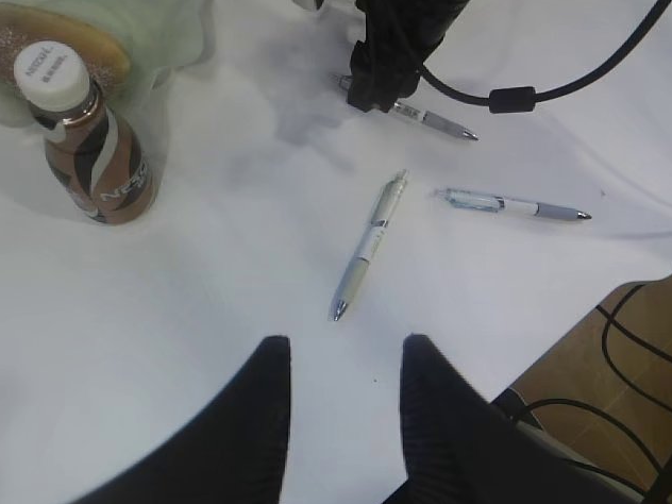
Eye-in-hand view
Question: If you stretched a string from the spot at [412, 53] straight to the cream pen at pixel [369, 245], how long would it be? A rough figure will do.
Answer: 15 cm

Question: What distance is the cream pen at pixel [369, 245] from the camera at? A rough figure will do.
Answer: 43 cm

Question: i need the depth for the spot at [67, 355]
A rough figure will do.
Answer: 38 cm

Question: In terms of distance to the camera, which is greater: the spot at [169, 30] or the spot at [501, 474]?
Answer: the spot at [169, 30]

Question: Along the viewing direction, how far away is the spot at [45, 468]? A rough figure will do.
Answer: 36 cm

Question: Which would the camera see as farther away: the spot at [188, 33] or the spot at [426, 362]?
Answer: the spot at [188, 33]

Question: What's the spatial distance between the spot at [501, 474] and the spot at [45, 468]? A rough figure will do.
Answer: 38 cm

